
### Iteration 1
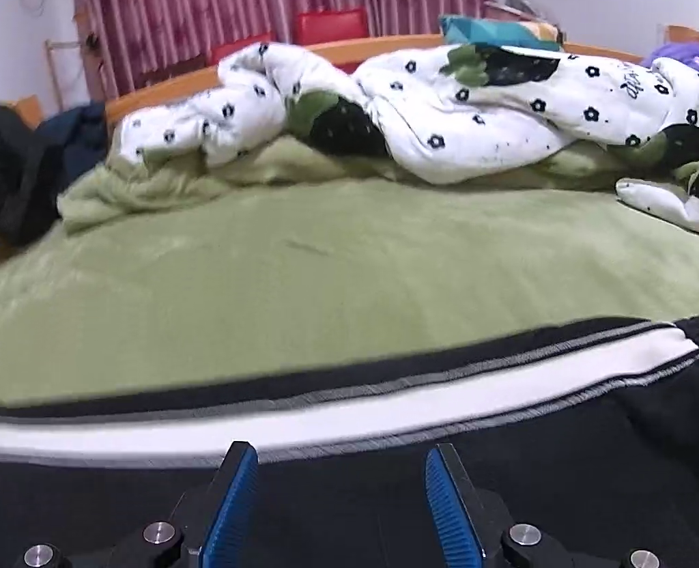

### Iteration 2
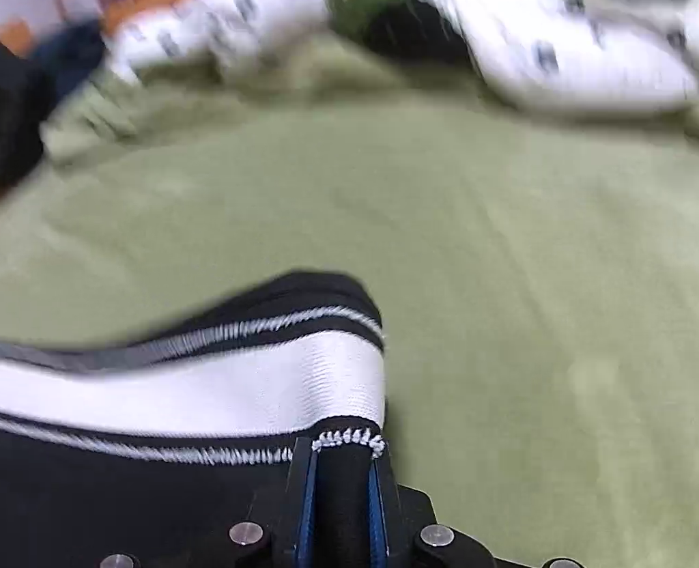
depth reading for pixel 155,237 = 36.3 cm.
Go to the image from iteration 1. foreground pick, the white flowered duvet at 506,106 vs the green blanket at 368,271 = The green blanket.
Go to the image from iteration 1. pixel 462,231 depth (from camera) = 51.4 cm.
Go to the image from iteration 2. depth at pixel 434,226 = 29.7 cm.
